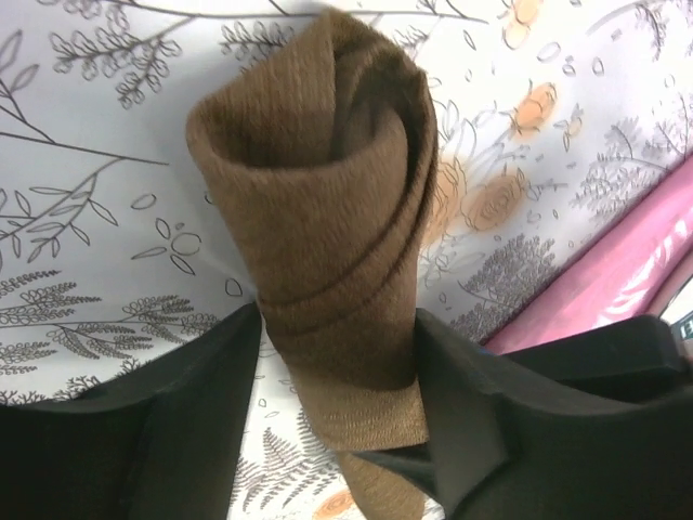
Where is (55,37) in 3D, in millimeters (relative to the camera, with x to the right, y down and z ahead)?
(-55, -44, 82)

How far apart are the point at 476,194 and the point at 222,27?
0.372 feet

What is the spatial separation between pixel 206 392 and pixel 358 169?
0.190 feet

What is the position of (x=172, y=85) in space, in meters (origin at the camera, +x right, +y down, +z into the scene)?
(-0.038, -0.041, 0.097)

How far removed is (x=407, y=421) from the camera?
0.511ft

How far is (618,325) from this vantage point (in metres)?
0.16

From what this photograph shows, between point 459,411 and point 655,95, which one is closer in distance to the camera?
point 459,411

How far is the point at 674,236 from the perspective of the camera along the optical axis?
0.928ft

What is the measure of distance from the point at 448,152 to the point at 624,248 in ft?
0.53

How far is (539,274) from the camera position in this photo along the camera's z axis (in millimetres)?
236

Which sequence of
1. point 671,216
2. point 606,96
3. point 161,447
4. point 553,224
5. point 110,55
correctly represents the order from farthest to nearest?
point 671,216
point 553,224
point 606,96
point 110,55
point 161,447

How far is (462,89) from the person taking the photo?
135 millimetres

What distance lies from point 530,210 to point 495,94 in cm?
7.0

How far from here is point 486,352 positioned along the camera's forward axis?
99mm

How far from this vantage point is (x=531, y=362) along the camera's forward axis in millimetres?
177

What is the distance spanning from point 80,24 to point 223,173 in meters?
0.04

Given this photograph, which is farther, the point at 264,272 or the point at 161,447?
the point at 264,272

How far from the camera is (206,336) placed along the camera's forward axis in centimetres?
10.9

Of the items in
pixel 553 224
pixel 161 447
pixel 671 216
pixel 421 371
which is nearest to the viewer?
pixel 161 447

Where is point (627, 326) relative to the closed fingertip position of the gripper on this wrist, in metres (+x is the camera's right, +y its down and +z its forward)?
(0.111, 0.006, 0.010)

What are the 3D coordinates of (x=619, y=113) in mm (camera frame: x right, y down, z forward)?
(123, -66, 182)

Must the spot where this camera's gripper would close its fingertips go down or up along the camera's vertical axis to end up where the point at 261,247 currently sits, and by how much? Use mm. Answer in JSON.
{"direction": "up", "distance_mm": 22}

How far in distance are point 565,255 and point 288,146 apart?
0.641ft

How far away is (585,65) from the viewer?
155 mm

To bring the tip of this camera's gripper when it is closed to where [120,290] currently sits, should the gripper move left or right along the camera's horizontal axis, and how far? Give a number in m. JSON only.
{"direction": "left", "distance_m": 0.061}

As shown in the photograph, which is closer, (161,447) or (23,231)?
(161,447)

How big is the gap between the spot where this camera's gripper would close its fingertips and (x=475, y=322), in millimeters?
114
